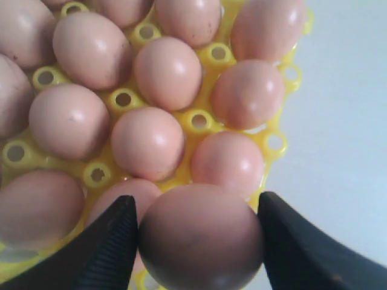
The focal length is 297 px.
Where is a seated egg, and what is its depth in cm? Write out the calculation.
Position in the image: (148, 141)
Edge pixels: (112, 132), (183, 153)
Apparent span = sqrt((183 - 112)^2 + (153 - 132)^2) = 74 px
Actual span ≈ 4.2 cm
Distance = focal length * actual span / apparent span = 297 * 4.2 / 74 = 16.9 cm
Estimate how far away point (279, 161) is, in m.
0.232
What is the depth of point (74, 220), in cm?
17.0
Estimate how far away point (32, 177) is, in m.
0.161
